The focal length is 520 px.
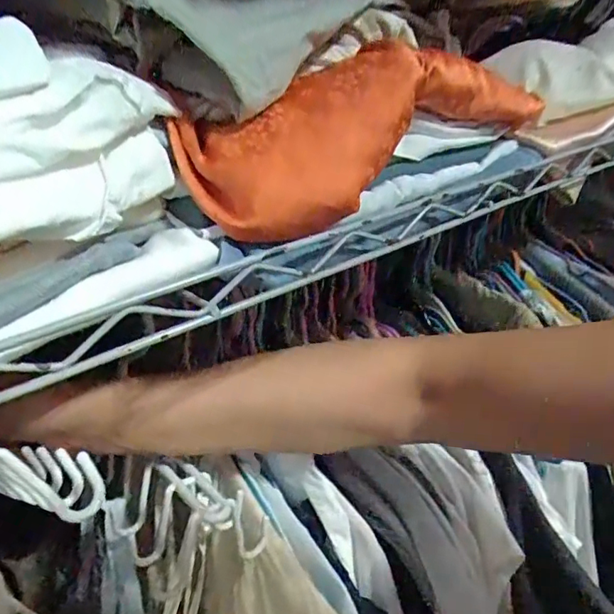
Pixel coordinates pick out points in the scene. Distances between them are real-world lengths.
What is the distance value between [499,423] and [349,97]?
8.49 inches

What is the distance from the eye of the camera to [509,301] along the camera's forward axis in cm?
54.3

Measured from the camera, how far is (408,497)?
0.426 meters

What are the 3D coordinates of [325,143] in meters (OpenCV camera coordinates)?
(0.009, -0.081, 0.257)

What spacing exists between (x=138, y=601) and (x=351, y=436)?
9.36 inches

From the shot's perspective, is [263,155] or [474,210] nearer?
[263,155]

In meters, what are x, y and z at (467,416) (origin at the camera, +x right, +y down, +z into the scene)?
(0.103, 0.070, 0.330)

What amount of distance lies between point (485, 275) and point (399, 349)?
1.089 ft

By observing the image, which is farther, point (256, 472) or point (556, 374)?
point (256, 472)

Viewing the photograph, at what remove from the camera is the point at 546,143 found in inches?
14.95

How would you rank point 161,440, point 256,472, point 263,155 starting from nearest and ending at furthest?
point 263,155 → point 161,440 → point 256,472

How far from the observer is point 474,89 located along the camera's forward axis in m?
0.324

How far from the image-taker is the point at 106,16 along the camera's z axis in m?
0.252

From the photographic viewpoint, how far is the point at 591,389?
29.7 centimetres

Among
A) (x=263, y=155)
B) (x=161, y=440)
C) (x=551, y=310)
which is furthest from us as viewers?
(x=551, y=310)

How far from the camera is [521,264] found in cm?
65.3

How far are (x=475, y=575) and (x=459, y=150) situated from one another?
32.6 cm

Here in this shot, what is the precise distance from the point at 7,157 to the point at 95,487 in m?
0.161

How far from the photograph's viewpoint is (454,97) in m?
0.316

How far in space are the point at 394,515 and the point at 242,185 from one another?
0.299m

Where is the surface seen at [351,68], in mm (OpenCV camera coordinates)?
(23, -125, 270)

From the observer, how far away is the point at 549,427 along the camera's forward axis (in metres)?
0.314

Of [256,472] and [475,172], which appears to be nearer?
[475,172]
